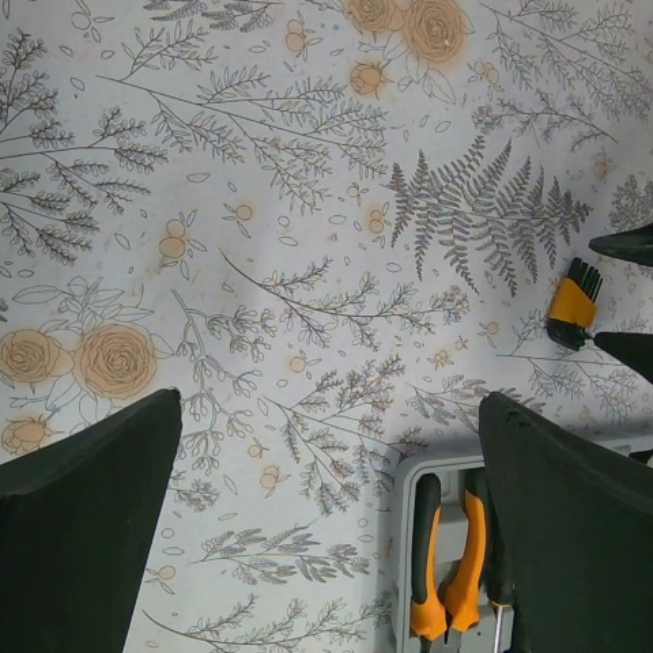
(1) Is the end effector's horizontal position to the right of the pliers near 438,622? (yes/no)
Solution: no
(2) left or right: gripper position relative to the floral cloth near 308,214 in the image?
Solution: right
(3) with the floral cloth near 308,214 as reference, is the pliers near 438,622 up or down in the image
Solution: down
